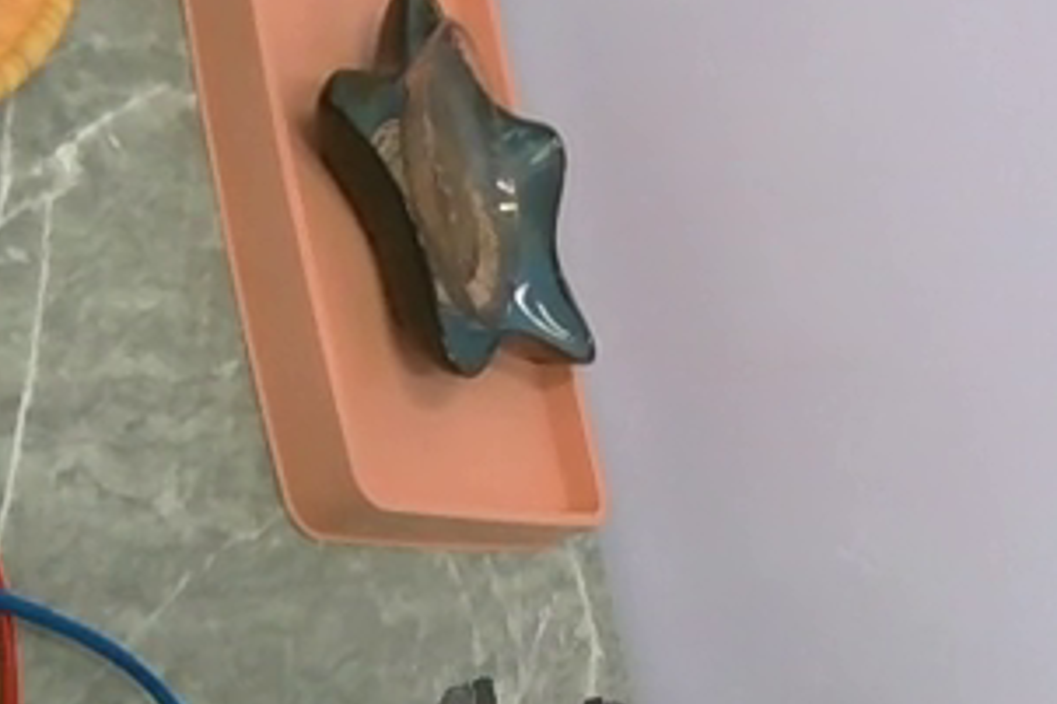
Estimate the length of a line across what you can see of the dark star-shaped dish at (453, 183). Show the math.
Real size ≈ 17.4 cm
Edges: (386, 23), (532, 345)
Size in the image = √((532 − 386)² + (345 − 23)²) = 354 px
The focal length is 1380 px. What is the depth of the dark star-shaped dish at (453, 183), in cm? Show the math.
Distance from the camera = focal length × real size / size in the image = 1380 × 17.4 / 354 = 67.8 cm
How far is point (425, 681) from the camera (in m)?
0.66
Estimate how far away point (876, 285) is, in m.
0.81
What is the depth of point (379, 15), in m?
0.73
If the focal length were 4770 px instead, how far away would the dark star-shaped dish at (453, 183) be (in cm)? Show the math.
Distance from the camera = focal length × real size / size in the image = 4770 × 17.4 / 354 = 234.5 cm
